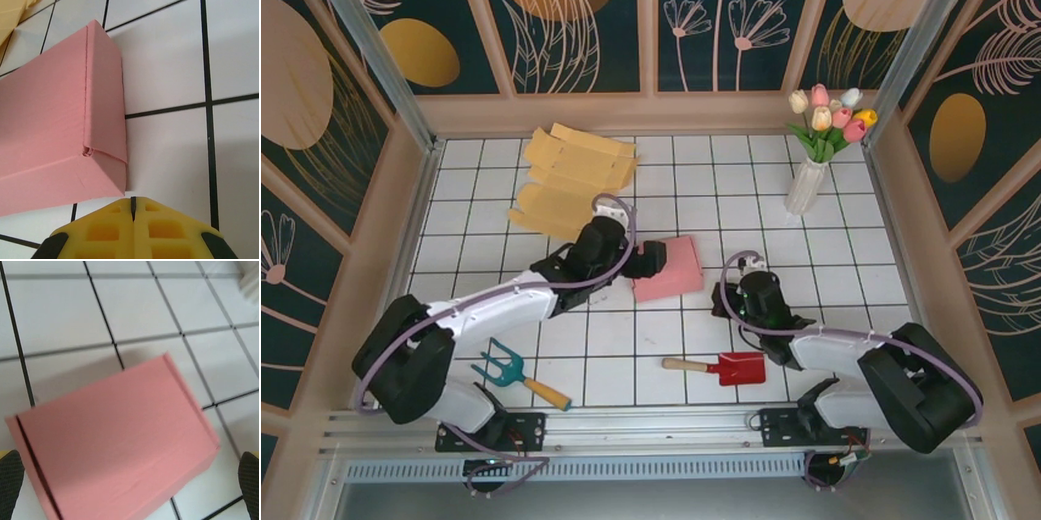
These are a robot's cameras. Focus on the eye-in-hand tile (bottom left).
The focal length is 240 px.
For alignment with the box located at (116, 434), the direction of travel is left.
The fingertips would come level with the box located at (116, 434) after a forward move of 8.3 centimeters.
